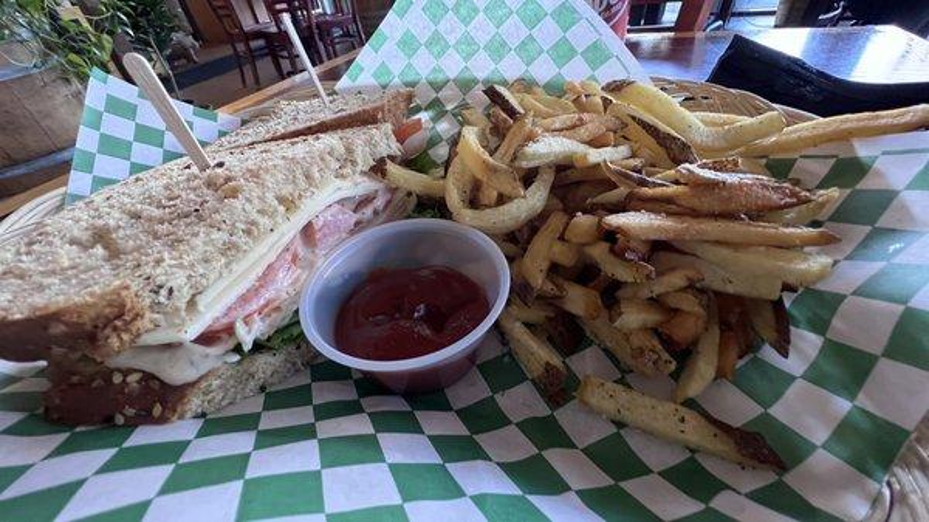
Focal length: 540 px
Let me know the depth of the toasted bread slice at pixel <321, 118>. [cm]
22.8cm
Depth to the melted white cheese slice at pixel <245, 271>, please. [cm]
16.5cm
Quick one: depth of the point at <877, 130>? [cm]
14.9cm
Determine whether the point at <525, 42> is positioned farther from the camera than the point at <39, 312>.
yes
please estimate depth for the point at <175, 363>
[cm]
15.5cm
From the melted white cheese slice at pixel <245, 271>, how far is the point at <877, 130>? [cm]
18.5cm
